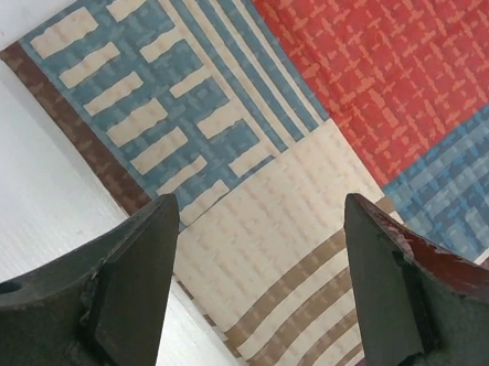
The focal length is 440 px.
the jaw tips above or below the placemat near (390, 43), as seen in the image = below
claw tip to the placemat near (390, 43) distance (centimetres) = 15.5
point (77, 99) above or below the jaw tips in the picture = above
